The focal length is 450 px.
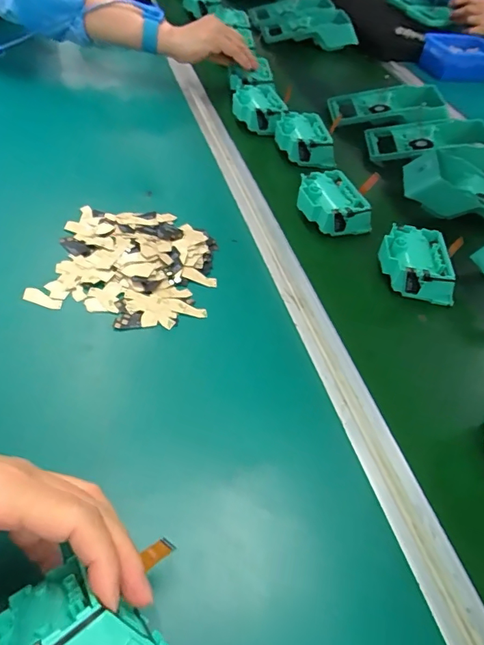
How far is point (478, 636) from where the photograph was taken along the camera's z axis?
0.279m

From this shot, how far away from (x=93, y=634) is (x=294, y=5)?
112.6 cm

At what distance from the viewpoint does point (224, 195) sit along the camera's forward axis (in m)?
0.537

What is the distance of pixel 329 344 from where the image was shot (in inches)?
16.25

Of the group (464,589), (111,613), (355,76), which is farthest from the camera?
(355,76)

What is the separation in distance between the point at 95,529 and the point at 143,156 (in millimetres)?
482

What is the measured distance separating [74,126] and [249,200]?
27.5 centimetres

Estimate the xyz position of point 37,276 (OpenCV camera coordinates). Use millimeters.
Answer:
(-187, -42, 413)

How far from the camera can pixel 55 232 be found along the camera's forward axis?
45.7 centimetres

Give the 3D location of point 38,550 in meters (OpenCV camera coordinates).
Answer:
(-0.115, 0.129, 0.255)

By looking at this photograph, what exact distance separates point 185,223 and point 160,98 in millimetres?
287

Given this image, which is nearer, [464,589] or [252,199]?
[464,589]

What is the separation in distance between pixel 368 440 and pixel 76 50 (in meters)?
0.701

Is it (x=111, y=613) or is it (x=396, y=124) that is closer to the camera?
(x=111, y=613)

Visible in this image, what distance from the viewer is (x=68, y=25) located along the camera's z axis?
60.2 centimetres

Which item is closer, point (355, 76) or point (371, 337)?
point (371, 337)

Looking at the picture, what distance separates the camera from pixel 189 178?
0.547 m

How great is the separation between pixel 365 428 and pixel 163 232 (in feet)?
0.900

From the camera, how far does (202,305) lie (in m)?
0.422

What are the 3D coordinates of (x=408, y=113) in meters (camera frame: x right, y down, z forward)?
(0.252, -0.317, 0.684)

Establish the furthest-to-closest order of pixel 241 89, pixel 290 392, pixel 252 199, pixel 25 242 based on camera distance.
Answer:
pixel 241 89
pixel 252 199
pixel 25 242
pixel 290 392

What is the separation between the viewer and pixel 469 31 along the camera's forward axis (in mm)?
1013

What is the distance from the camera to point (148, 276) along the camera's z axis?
42.1cm
